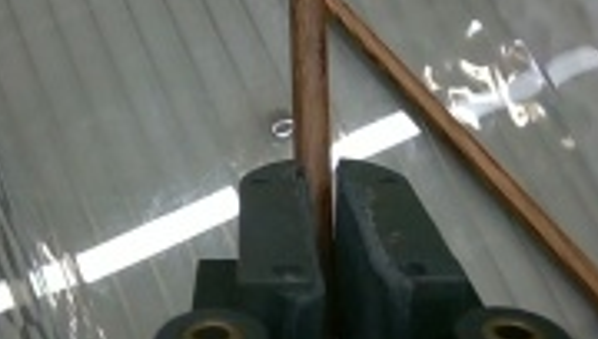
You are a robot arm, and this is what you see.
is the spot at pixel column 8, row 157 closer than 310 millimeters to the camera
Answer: Yes
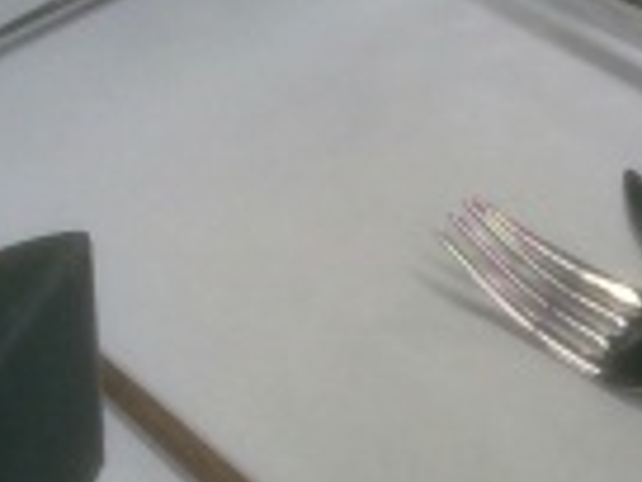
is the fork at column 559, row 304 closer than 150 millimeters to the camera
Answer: No
